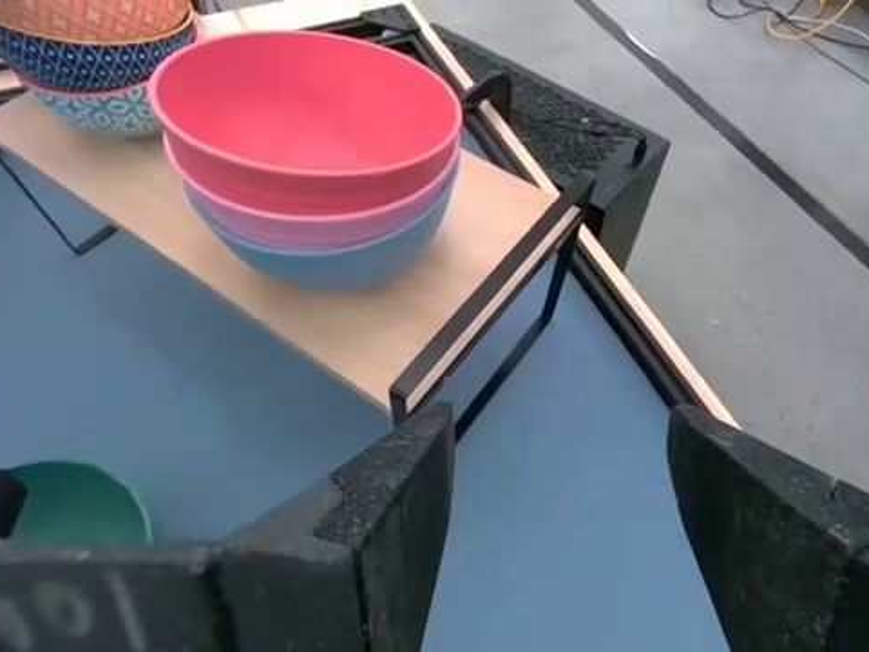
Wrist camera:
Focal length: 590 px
Prompt: left or right of the gripper, the red bowl located at (310, 120)?
(A) left (B) right
Response: A

Prompt: How far apart are the fingertips and the light blue bowl located at (353, 268)?
(A) 14.5 cm (B) 23.3 cm
Response: B

Prompt: How far from the tips of my gripper is the green bowl located at (85, 509)?
(A) 21.4 cm (B) 41.5 cm
Response: B

Prompt: How far ahead of the fingertips, along the approach axis, is the red bowl located at (310, 120)?
(A) 4.3 cm (B) 15.5 cm (C) 8.1 cm (D) 29.5 cm
Response: D

Prompt: Is the red bowl located at (310, 120) higher or lower than the gripper's aim point in the wrist camera, and by what distance?
(A) 5.1 cm up (B) 5.1 cm down
Response: A

